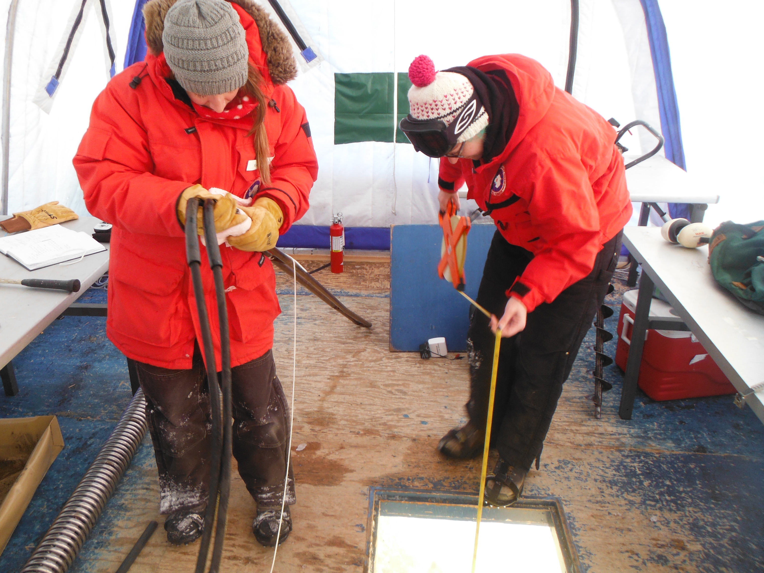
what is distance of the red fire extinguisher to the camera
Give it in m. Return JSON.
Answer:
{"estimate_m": 4.58}
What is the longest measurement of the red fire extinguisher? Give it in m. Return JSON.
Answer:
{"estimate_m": 0.41}
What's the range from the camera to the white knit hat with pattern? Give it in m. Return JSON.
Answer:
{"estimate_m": 1.90}
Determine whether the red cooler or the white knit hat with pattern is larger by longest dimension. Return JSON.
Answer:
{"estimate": "red cooler"}
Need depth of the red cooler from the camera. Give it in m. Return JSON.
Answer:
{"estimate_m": 3.15}
